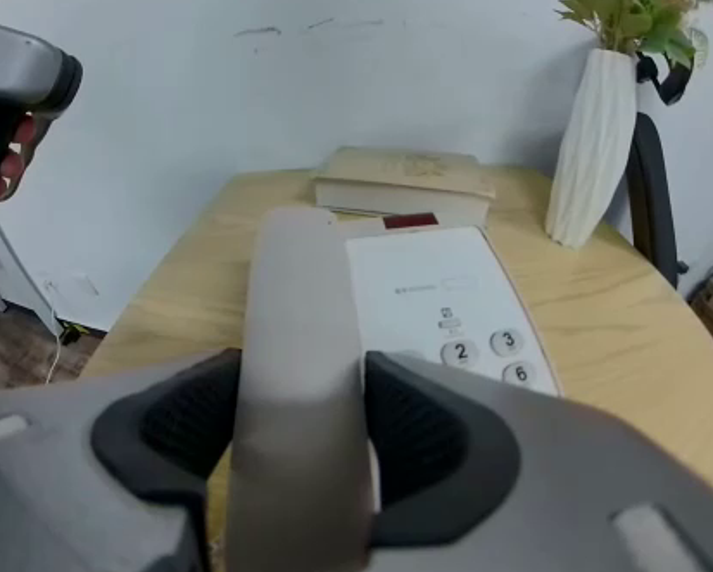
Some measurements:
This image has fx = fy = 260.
Query: How far apart are point (515, 166) and the grey handset at (299, 301) in real space, point to point, in centimetres?
Result: About 55.2 cm
Query: Depth to point (430, 408), please. Use centimetres.
Result: About 8.1 cm
Query: Estimate the distance between the camera and the book. Use centimetres.
Result: About 29.0 cm
Query: Is point (437, 299) more remote from the camera than point (176, 258)?
Result: No
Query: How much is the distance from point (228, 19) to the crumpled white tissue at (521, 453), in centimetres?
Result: No crumpled white tissue in view
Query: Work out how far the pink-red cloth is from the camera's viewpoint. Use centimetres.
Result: No pink-red cloth in view
